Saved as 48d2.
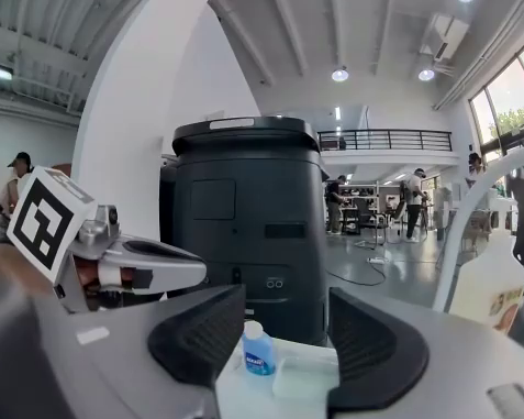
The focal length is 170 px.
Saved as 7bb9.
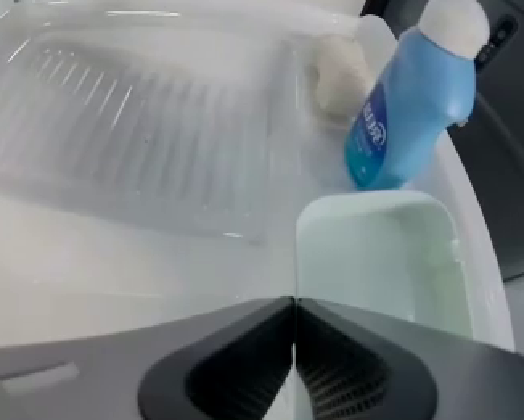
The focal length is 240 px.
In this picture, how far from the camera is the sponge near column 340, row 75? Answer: 0.16 metres
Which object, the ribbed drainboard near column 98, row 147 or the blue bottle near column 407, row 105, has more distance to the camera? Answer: The ribbed drainboard
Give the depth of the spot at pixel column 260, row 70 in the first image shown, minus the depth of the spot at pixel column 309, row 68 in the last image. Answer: 4.42 metres
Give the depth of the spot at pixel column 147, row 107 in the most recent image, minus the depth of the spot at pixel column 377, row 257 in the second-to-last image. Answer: -2.04 metres
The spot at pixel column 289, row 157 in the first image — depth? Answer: 0.48 metres
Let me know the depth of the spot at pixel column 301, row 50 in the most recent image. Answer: 0.20 metres
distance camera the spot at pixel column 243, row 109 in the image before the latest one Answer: 2.66 metres
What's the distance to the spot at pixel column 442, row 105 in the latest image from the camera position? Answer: 0.08 metres
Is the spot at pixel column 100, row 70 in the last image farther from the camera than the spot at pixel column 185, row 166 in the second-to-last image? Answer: No
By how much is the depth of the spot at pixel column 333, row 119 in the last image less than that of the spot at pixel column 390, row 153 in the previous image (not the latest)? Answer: 4.00 metres
